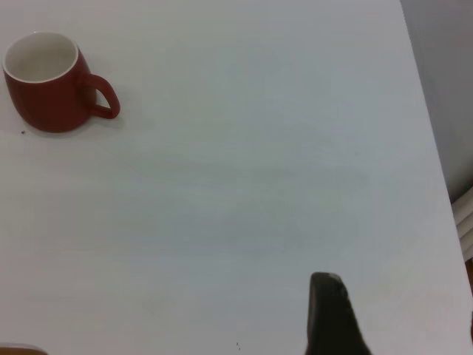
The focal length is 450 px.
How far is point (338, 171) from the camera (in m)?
0.548
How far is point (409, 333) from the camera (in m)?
0.455
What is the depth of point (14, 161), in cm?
52.3
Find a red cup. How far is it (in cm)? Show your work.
Pixel: (48, 85)
Opposite edges: (42, 33), (74, 129)
Apparent size = √((74 - 42)² + (129 - 33)²) = 101 px
Real size ≈ 11.1 cm
Depth = focal length · real size / apparent size = 450 · 11.1 / 101 = 49.5 cm
